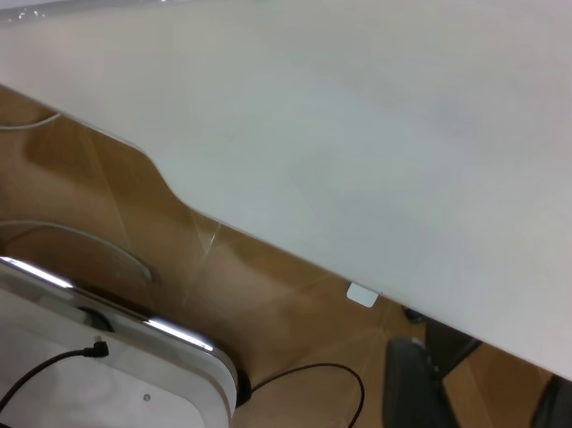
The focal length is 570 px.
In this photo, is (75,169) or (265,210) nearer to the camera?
(265,210)

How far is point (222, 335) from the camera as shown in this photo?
1320 millimetres

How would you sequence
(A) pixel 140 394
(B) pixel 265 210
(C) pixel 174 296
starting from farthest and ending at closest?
(C) pixel 174 296 > (A) pixel 140 394 > (B) pixel 265 210

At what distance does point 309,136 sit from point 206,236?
0.918 meters

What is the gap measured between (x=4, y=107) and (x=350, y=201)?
1164 mm

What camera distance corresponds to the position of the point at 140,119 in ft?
1.400

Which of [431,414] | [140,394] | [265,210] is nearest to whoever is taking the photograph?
[431,414]

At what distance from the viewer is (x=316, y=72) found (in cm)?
43.3

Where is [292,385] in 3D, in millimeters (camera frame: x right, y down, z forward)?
(15, 397, 1321)

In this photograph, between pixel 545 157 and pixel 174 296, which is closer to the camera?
pixel 545 157

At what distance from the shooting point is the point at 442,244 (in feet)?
1.408

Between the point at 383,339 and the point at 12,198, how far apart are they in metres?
0.920

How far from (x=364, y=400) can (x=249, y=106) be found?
1.054 m

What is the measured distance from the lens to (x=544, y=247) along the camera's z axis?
0.431 meters

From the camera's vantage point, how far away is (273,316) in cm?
132.1

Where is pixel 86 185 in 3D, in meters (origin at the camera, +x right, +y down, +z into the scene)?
(-0.461, -0.066, 1.324)

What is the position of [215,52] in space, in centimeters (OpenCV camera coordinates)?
(-5.3, -12.2, 43.1)

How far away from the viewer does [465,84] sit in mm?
437

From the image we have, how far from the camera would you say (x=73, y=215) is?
1325mm

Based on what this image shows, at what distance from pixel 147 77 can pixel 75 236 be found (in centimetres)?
98.8

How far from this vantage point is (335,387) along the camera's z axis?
1.325m

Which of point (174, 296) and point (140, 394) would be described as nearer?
point (140, 394)

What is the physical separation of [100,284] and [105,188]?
0.737 feet
